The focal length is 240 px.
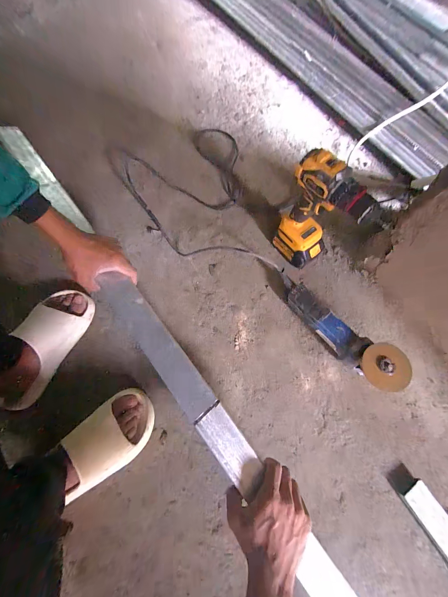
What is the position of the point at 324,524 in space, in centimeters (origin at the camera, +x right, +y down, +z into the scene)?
(18.6, 41.6, 44.1)

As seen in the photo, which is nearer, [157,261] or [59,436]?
[59,436]

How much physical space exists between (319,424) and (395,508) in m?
0.19

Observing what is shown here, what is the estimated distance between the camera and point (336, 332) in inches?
19.57

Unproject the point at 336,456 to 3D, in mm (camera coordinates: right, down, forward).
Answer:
(224, 314, 474)

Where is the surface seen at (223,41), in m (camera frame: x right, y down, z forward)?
(-0.001, -0.891, 0.827)

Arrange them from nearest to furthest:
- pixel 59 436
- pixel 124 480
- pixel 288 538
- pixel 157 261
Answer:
1. pixel 288 538
2. pixel 59 436
3. pixel 124 480
4. pixel 157 261

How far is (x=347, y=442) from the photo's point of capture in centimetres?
48.1

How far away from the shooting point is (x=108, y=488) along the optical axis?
1.482 feet

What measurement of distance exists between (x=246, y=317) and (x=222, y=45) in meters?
0.96

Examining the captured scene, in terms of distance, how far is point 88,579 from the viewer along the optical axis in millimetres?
412

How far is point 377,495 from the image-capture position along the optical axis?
0.45m

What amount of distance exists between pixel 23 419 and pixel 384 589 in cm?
69.1

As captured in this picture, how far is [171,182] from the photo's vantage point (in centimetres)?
70.0

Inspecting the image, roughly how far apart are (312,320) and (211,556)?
475mm

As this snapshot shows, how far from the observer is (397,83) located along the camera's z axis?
2.071 ft

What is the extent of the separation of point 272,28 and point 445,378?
113.4 cm

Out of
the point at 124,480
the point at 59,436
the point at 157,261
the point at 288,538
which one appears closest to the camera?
the point at 288,538

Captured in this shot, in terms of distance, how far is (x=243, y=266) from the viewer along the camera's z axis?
59.3 centimetres

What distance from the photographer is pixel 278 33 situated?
775 millimetres

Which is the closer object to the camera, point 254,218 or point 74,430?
point 74,430

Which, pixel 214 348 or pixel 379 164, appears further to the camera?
pixel 379 164

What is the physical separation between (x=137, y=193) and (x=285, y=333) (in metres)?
0.54
